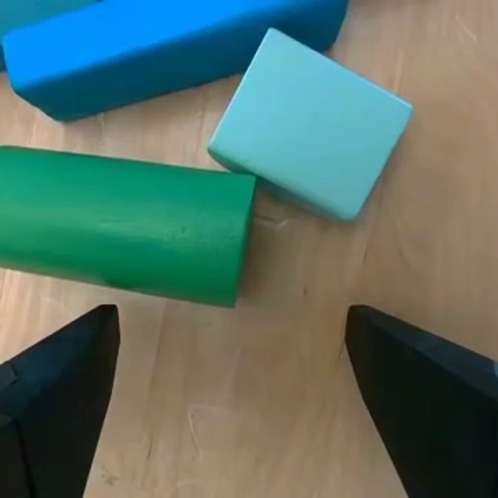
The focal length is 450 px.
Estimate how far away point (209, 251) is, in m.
0.089
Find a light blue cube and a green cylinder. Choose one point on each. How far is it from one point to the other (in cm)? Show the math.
Light blue cube: at (310, 125), depth ≈ 9.6 cm
Green cylinder: at (105, 226), depth ≈ 9.2 cm
Offset across the image ≈ 4.8 cm
Depth offset = 9.6 - 9.2 = 0.4 cm
Total distance = √(offset across the image² + depth offset²) = √(4.8² + 0.4²) = 4.8 cm
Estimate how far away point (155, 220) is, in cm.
9.1
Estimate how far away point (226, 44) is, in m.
0.100
